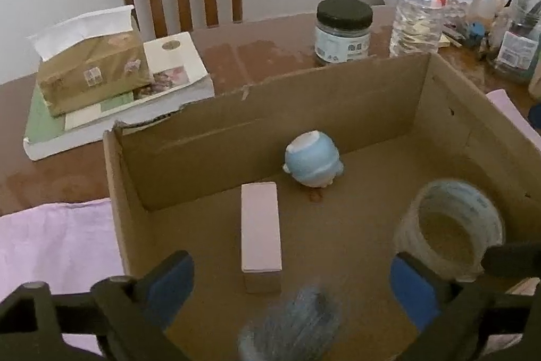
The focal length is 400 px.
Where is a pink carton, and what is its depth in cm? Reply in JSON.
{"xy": [261, 238], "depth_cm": 28.5}
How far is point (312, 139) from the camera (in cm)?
33.4
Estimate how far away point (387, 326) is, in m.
0.27
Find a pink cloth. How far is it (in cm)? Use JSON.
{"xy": [5, 254], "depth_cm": 30.0}
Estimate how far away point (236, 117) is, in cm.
31.3
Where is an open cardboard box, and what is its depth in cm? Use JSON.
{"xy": [297, 94], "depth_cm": 32.2}
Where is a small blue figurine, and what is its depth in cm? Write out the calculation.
Pixel: (314, 162)
Opposite edges: (294, 139), (331, 182)
Span in pixels = √((331 − 294)² + (182 − 139)²) = 57 px
Physical span ≈ 5.0 cm
Depth = focal length × physical span / span in pixels = 400 × 5.0 / 57 = 35.1 cm
